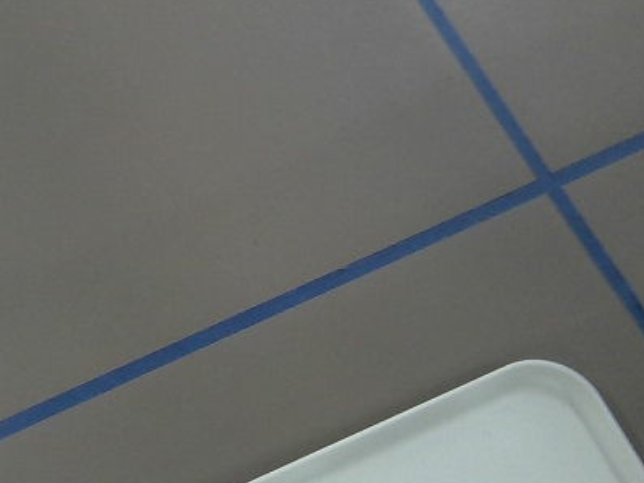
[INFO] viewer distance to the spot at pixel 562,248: 443 mm
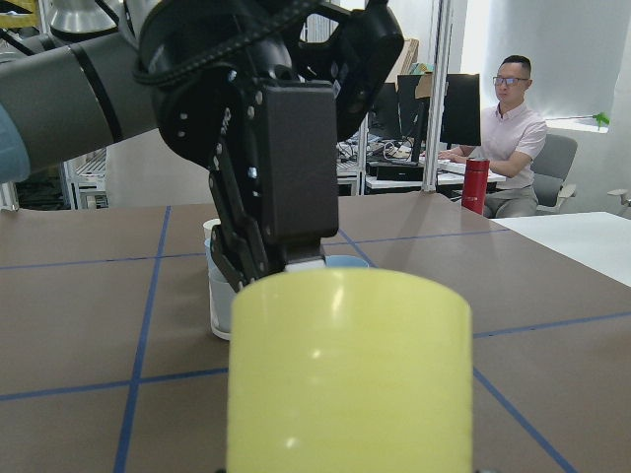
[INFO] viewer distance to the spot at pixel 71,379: 532 mm
